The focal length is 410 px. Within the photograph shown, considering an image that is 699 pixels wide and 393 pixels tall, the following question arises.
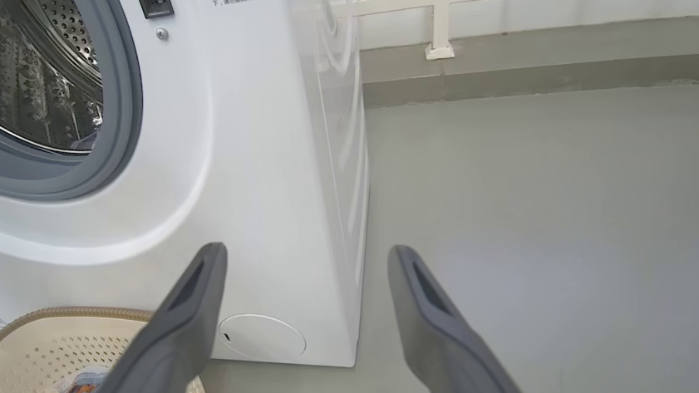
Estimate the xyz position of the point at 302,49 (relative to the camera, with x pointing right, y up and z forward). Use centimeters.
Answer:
(-3.1, 9.9, 27.4)

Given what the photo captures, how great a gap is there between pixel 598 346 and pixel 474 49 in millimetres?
831

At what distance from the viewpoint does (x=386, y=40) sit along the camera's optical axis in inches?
45.59

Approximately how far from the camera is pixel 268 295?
16.92 inches

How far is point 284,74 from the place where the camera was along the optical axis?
10.66 inches

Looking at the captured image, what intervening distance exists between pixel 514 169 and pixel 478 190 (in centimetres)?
9.9

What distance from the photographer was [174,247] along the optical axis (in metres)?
0.394

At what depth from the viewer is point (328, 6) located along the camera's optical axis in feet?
1.238

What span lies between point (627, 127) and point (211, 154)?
0.895m

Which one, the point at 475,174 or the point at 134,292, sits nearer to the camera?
the point at 134,292

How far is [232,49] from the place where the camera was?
261mm

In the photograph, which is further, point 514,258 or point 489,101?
point 489,101

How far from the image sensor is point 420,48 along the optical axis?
1.169 meters

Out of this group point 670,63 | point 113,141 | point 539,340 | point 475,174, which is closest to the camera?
point 113,141

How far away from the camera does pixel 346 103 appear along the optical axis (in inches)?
18.97

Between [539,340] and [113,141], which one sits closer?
[113,141]

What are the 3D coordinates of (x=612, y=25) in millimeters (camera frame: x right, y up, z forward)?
(692, 455, 1158)

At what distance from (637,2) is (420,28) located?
565 millimetres

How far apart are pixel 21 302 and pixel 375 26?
1020mm

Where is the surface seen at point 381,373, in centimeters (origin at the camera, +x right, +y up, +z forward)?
(3.8, -22.2, 53.0)

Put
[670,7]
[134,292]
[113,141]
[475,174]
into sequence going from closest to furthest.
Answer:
[113,141] < [134,292] < [475,174] < [670,7]

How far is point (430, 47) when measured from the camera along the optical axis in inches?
43.47

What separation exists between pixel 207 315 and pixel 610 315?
619 millimetres
